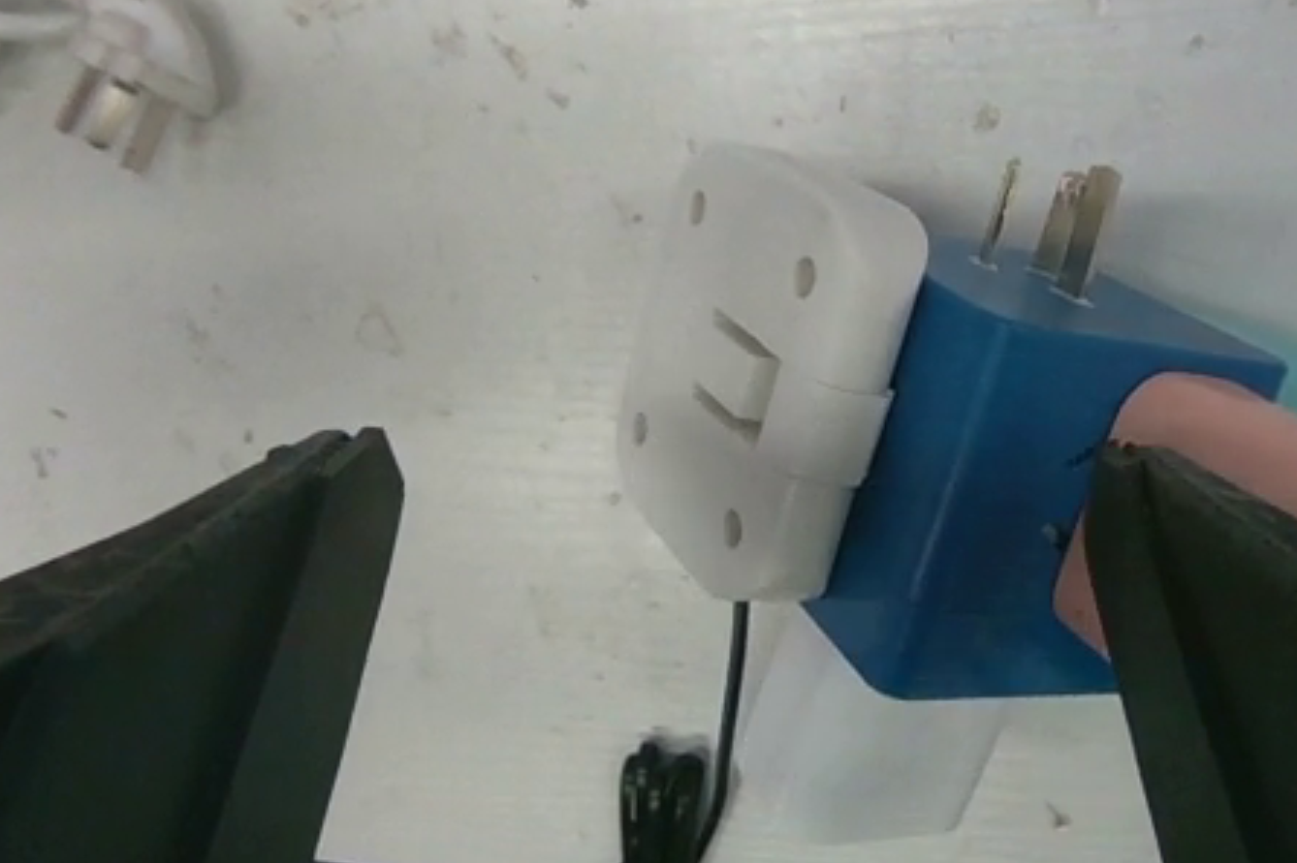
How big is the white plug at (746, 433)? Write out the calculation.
Actual size ~ 6.6 cm
Edges: (706, 587), (816, 168)
Size in pixels = sqrt((816 - 706)**2 + (587 - 168)**2) = 433 px
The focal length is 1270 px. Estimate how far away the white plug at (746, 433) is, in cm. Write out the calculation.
Depth = focal length * actual size / size in pixels = 1270 * 6.6 / 433 = 19.4 cm
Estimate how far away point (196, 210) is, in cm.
31.7
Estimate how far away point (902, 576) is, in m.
0.180
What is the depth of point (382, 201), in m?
0.303
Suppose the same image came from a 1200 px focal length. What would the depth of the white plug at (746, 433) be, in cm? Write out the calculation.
Depth = focal length * actual size / size in pixels = 1200 * 6.6 / 433 = 18.3 cm
